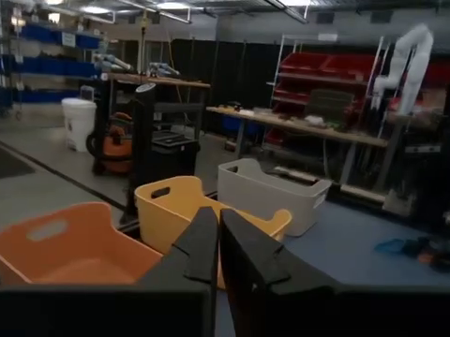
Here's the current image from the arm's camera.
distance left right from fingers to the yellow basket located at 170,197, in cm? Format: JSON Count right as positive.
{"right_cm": -4.9}

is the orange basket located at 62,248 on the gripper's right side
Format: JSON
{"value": false}

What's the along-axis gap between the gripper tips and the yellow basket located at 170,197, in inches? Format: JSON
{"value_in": 14.5}

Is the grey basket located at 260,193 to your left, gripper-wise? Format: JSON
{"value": false}

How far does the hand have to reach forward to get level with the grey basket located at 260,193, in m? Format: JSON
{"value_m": 0.401}

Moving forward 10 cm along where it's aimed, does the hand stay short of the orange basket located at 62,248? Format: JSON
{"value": true}

